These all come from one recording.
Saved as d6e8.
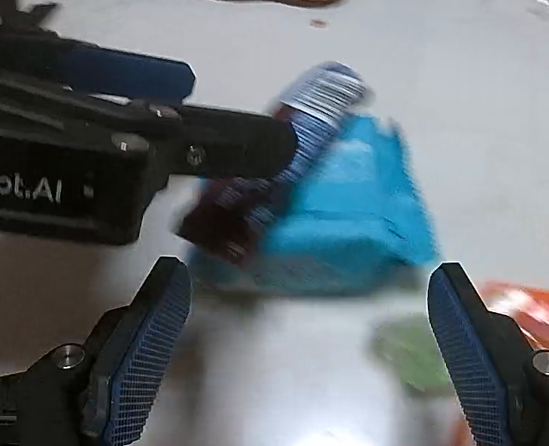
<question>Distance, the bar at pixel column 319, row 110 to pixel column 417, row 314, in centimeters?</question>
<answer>9 cm</answer>
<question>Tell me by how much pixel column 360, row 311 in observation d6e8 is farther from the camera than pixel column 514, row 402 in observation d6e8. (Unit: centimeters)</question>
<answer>11 cm</answer>
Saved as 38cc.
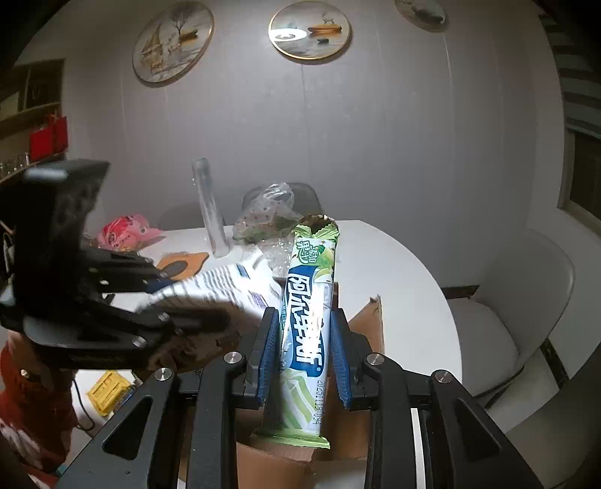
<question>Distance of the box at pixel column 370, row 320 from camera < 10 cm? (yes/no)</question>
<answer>No</answer>
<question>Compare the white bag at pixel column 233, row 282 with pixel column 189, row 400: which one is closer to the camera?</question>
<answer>Pixel column 189, row 400</answer>
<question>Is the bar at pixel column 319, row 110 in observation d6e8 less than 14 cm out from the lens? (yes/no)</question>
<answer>No</answer>
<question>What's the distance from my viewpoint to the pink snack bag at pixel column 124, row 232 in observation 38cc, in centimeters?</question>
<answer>72 cm</answer>
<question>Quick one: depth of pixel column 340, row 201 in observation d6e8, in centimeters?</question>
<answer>16 cm</answer>
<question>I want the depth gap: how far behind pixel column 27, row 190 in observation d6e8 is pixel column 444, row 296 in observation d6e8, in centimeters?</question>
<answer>3 cm</answer>
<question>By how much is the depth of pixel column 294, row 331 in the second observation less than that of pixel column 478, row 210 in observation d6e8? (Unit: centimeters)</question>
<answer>9 cm</answer>
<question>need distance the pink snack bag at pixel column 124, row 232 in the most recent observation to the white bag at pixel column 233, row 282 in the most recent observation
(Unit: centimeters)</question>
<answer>86 cm</answer>
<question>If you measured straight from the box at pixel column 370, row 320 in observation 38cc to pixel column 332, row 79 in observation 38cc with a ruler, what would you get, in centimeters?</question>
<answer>116 cm</answer>
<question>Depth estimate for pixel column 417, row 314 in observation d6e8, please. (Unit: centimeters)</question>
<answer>18 cm</answer>
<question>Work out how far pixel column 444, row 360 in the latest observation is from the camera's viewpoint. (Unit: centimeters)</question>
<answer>30 cm</answer>
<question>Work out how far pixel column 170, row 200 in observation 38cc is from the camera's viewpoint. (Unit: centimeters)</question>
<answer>129 cm</answer>
